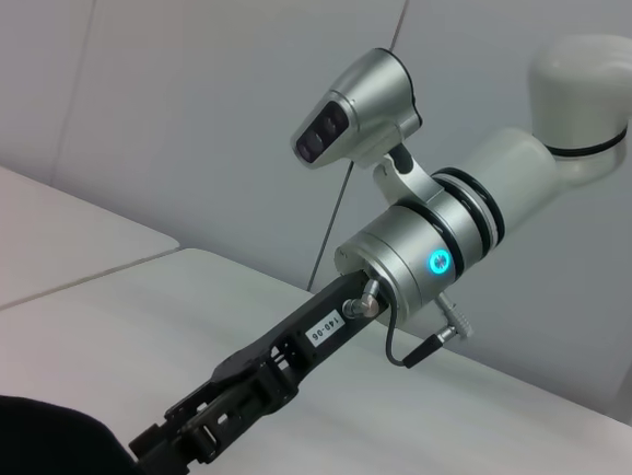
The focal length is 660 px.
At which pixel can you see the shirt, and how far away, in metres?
(48, 454), 0.356 metres

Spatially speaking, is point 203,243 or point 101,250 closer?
point 101,250

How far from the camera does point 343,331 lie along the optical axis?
0.390m

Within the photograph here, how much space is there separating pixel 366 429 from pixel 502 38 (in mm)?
473

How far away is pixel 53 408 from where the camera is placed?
1.294 ft

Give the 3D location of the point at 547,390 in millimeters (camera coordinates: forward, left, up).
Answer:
(810, -279, -185)

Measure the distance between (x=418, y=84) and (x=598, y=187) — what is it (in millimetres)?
238

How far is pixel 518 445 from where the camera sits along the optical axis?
0.595 metres

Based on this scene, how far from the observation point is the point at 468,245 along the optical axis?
0.417 meters

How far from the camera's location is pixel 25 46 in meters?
0.871

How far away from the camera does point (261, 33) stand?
2.669ft

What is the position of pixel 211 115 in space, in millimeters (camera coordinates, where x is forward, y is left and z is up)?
(842, 132, 154)

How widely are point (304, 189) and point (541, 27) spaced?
12.92 inches

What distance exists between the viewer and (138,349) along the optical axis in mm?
534

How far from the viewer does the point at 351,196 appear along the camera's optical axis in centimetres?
82.5

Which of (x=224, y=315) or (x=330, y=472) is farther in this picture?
(x=224, y=315)

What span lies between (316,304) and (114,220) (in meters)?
0.517

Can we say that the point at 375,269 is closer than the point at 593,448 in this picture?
Yes
